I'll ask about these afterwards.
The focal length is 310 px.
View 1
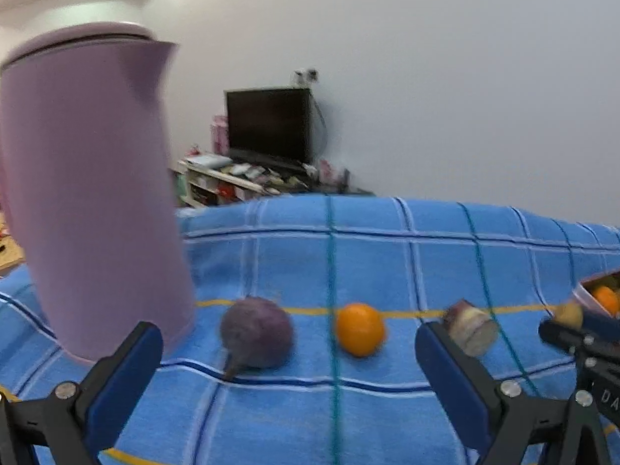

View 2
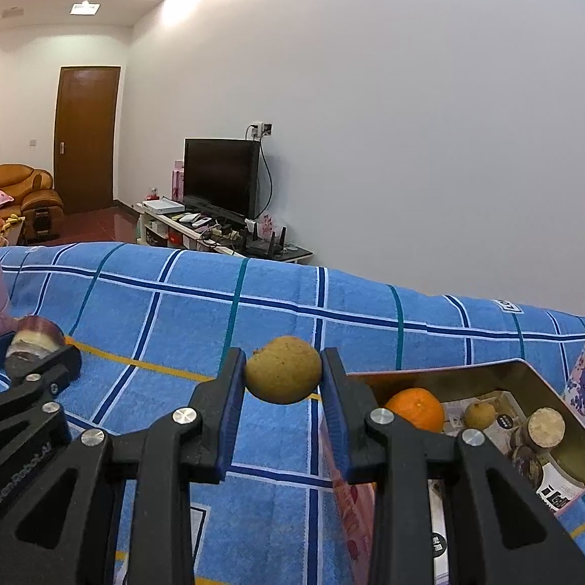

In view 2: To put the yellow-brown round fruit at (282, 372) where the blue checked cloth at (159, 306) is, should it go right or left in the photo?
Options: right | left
left

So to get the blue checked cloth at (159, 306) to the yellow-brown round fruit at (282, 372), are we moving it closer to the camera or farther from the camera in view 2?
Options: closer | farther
closer

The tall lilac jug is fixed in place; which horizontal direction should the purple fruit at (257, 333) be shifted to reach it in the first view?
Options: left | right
left

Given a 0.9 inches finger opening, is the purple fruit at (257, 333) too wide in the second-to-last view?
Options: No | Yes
Yes

